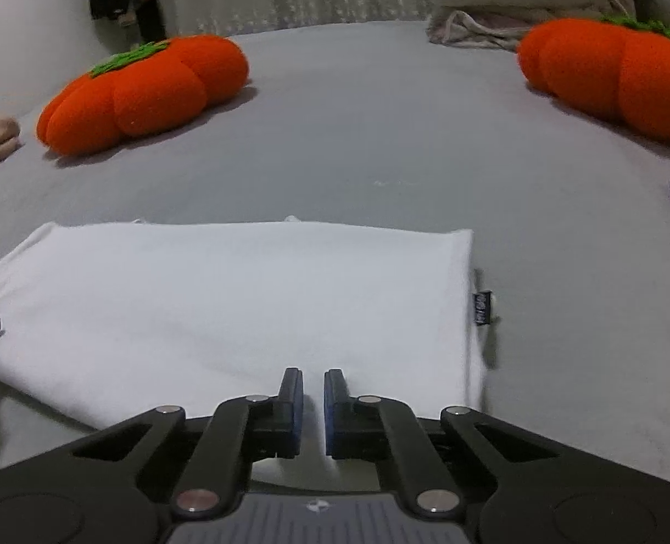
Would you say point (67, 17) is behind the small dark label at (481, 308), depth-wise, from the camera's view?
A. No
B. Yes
B
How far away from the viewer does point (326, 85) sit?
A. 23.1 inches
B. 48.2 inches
A
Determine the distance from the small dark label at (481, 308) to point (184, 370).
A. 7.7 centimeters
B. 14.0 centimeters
B
